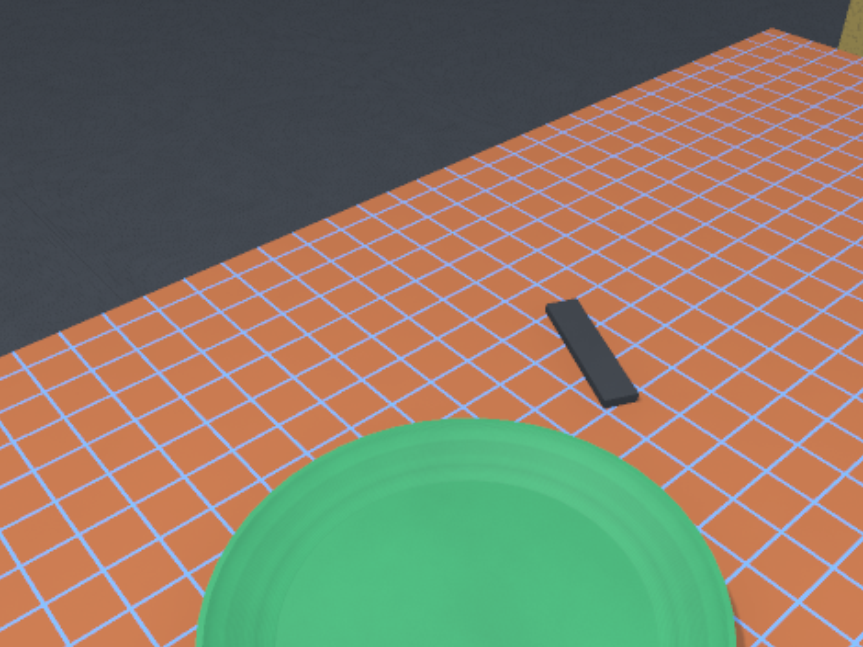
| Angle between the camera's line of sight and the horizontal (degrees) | 38 |
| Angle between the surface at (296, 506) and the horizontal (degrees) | 30 |
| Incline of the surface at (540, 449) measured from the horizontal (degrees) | 31 |
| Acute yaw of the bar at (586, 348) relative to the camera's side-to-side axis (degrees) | 75 |
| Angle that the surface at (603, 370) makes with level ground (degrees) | 0 |
